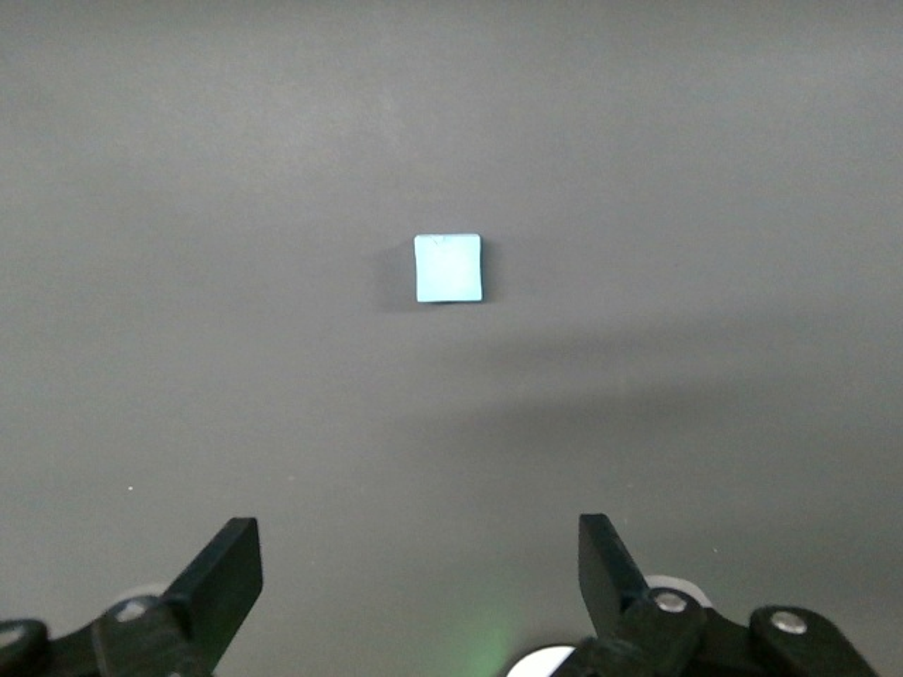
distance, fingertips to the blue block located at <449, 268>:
361 millimeters
